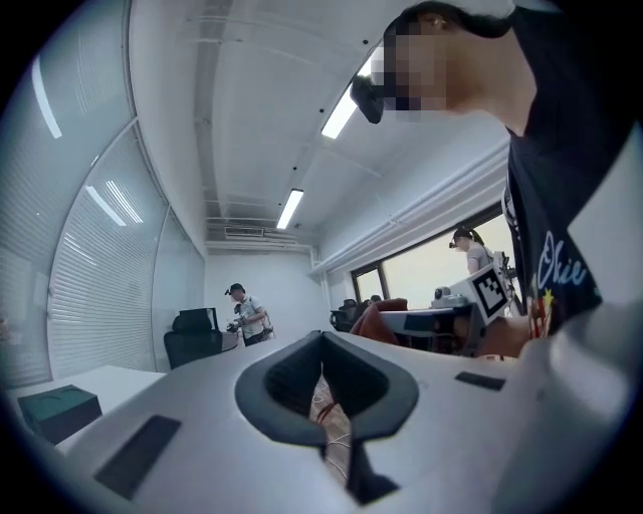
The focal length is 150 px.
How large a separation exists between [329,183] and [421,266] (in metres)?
2.493

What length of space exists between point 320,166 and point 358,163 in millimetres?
704

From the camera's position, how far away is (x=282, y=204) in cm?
340.1

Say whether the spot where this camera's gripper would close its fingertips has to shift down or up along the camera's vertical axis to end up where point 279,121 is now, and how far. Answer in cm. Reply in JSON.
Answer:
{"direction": "up", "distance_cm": 200.8}

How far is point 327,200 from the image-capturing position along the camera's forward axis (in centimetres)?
335.4

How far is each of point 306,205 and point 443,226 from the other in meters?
2.763

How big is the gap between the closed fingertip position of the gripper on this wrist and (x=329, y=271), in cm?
437.2

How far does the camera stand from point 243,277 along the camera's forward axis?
3575mm

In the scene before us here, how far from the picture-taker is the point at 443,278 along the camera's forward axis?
7.507 feet

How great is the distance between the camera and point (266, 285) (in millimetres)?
3771

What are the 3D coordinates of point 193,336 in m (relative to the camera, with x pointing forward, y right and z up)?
(1.045, -1.160, -0.744)

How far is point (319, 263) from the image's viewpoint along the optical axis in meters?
3.993

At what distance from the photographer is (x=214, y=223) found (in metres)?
3.378

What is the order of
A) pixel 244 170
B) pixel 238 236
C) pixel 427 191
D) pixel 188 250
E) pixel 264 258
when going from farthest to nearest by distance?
1. pixel 264 258
2. pixel 238 236
3. pixel 244 170
4. pixel 188 250
5. pixel 427 191

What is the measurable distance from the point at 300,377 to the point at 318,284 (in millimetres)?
4454

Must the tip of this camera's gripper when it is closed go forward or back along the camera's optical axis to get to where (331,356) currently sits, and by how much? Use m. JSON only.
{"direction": "back", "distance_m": 0.020}

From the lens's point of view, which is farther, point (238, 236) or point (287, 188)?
point (238, 236)

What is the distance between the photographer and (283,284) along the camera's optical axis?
3.993m

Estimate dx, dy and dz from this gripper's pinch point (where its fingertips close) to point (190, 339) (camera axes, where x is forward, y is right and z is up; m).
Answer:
(0.903, -1.183, -0.710)

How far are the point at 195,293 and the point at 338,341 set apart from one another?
344.4 centimetres

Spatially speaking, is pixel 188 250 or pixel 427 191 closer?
pixel 427 191

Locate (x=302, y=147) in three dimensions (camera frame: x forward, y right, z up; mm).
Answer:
(2192, -286, 1815)

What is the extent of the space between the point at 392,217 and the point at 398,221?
0.124m

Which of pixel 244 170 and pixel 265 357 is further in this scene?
pixel 244 170

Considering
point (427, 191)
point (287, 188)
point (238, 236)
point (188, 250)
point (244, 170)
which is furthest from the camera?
point (238, 236)

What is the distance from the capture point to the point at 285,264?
4.216 m

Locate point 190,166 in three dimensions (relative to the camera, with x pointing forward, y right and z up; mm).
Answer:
(1711, -2017, 1400)
